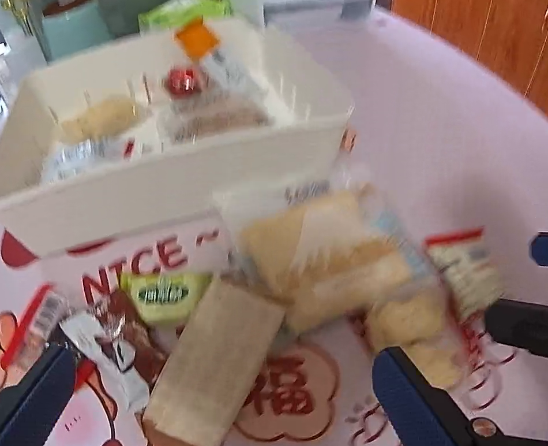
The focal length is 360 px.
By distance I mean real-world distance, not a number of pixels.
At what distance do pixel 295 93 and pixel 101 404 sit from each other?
1.140 feet

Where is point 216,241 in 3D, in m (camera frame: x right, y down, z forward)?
(-0.048, 0.015, 0.294)

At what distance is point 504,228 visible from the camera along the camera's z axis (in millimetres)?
312

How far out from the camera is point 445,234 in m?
0.30

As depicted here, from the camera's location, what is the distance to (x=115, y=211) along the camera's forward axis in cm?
26.4

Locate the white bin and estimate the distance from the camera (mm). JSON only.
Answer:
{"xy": [130, 204], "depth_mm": 263}

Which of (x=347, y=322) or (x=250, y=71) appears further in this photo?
(x=250, y=71)

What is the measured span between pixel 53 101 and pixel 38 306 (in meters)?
0.28

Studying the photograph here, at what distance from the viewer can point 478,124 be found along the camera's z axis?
41.9 cm

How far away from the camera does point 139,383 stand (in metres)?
0.21

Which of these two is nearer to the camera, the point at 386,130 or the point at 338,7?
the point at 386,130

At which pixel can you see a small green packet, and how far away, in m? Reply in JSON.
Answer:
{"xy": [164, 297], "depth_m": 0.243}

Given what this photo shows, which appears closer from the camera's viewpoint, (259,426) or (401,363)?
(401,363)

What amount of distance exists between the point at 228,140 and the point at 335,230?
0.333 ft

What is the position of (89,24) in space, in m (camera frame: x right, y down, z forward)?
(-0.264, -0.309, 0.424)

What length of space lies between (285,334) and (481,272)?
0.18 metres

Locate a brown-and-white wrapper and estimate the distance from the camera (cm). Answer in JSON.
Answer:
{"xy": [118, 348], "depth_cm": 20.9}

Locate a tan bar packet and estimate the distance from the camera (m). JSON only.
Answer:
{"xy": [216, 366], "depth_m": 0.208}

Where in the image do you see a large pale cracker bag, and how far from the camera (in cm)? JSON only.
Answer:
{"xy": [331, 255], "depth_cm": 25.4}

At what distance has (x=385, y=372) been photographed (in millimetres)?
102

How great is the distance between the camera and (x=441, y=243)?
286 mm

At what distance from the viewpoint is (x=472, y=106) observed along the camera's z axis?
0.45 m

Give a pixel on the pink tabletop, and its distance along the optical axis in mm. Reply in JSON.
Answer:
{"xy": [424, 134], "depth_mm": 393}
